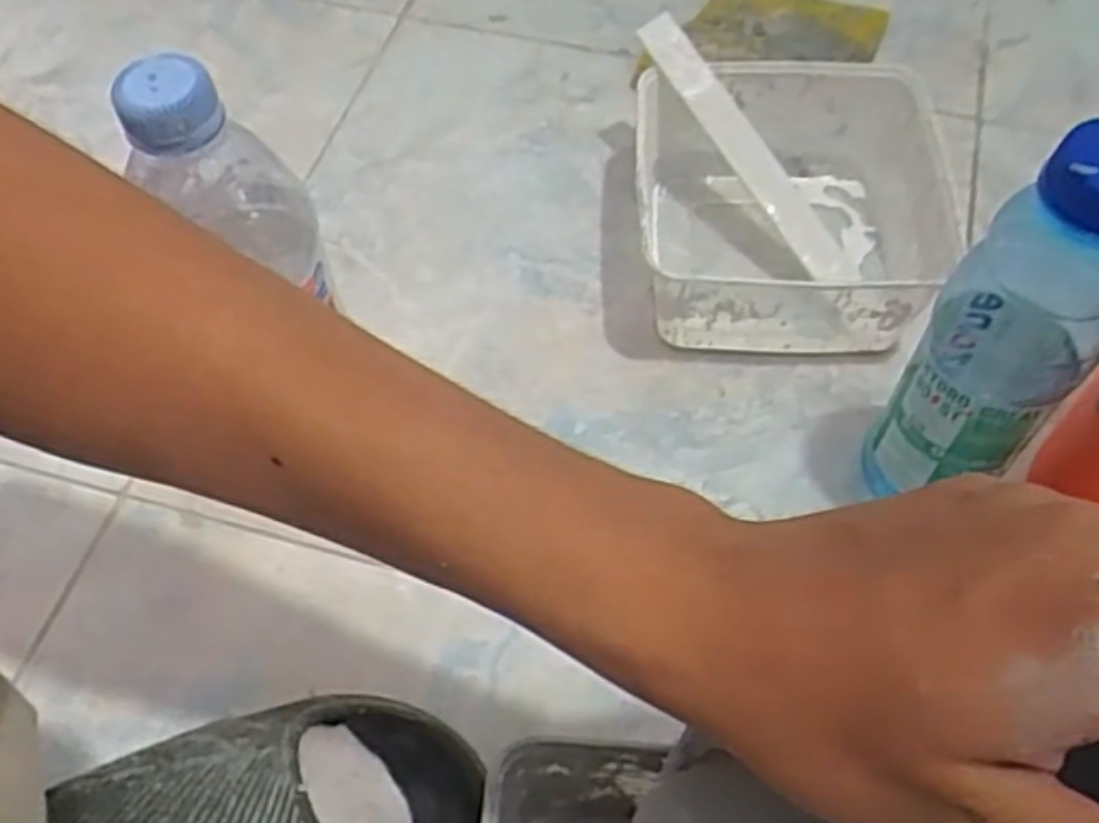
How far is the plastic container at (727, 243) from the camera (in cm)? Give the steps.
Edge pixels: (636, 206), (959, 206)
Real span ~ 17.9 cm
Span in pixels = 959 - 636 = 323 px
Focal length ~ 1000 px
Distance = focal length * real span / span in pixels = 1000 * 17.9 / 323 = 55.4 cm
